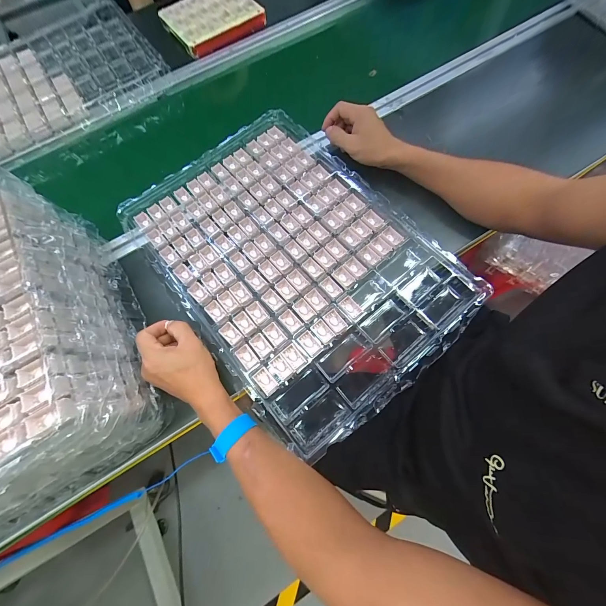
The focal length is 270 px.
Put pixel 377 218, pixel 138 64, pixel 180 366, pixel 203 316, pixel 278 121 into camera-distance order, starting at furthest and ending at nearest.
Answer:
pixel 138 64
pixel 278 121
pixel 377 218
pixel 203 316
pixel 180 366

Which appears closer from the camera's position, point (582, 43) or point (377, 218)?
point (377, 218)

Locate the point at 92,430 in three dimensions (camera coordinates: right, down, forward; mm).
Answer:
(-198, 120, 250)

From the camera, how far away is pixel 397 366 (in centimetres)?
37.0

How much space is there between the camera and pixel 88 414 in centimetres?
25.3

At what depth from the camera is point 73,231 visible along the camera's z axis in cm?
38.8

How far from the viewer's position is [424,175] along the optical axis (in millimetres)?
426

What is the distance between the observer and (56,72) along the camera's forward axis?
1.998 ft

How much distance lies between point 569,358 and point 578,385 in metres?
0.031

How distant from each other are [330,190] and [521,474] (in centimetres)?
42.5

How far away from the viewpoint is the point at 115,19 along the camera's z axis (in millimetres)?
661

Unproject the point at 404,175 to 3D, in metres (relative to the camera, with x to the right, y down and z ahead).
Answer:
(0.170, -0.213, 0.446)

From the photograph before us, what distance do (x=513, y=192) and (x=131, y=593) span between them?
5.455 ft

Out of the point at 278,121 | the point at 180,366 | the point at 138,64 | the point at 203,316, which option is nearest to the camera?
the point at 180,366

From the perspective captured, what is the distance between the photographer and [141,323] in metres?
0.393

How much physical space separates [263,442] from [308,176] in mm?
419

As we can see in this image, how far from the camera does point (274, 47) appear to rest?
65.0cm

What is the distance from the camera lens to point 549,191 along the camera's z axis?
1.134 feet

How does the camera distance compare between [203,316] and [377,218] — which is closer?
[203,316]

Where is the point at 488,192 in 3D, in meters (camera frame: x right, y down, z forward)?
(0.269, -0.160, 0.385)

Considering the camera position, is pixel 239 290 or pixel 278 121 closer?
pixel 239 290

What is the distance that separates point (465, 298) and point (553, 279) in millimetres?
390

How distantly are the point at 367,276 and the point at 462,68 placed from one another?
20.40 inches
